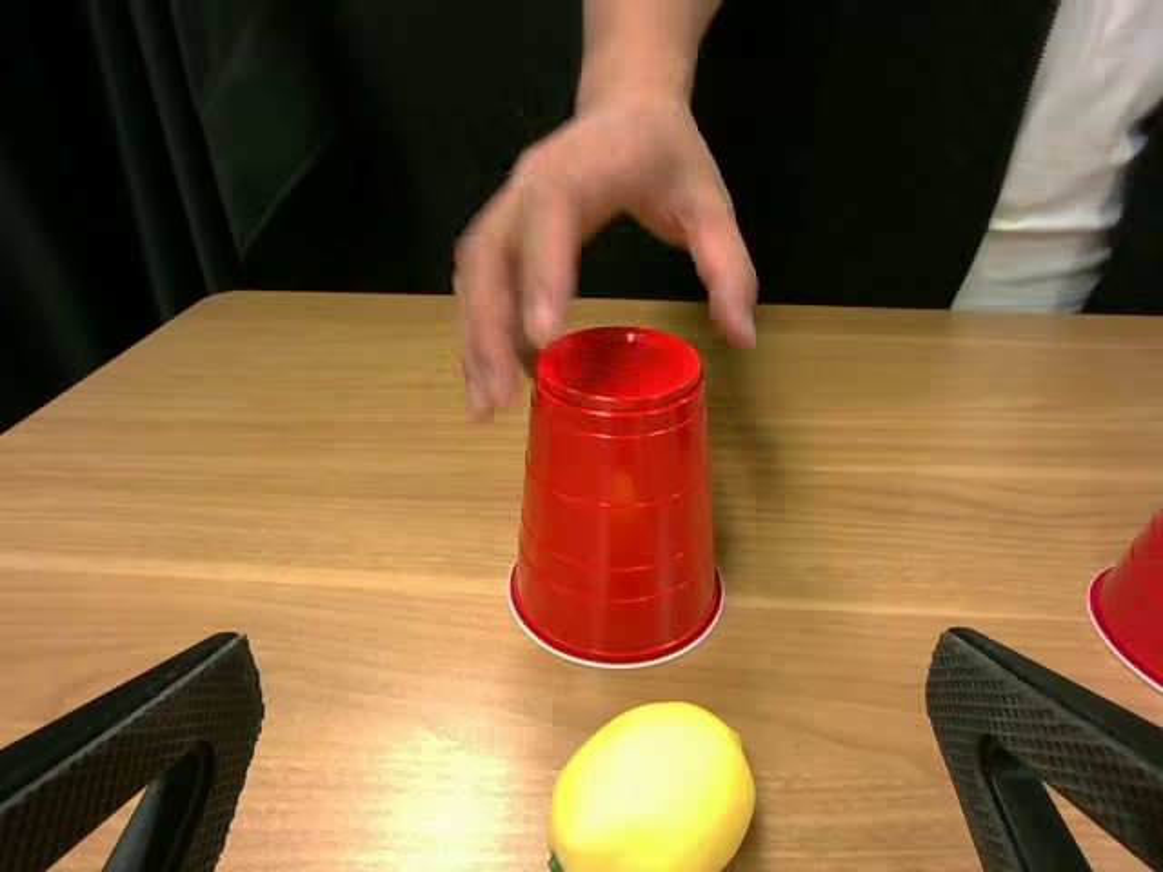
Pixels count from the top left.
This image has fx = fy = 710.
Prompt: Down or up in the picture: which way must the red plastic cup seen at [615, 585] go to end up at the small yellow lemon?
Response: Down

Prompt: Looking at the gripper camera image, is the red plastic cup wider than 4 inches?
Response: No

